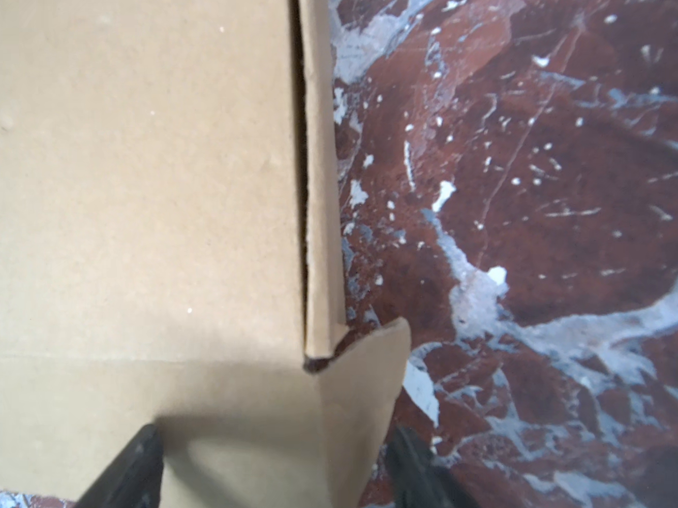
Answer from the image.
Question: Which has the larger depth value, the surface at 522,387 or the surface at 243,115?
Answer: the surface at 522,387

Question: Tell me if the surface at 419,256 is nearer to the camera than 20 centimeters. Return a boolean.
Answer: true

Question: Looking at this photo, would you say the surface at 30,280 is nearer to the camera than the surface at 603,281? Return a boolean.
Answer: true

Question: How far from the camera would you say the surface at 217,244 is, in centimeters?
Answer: 8.4 centimeters

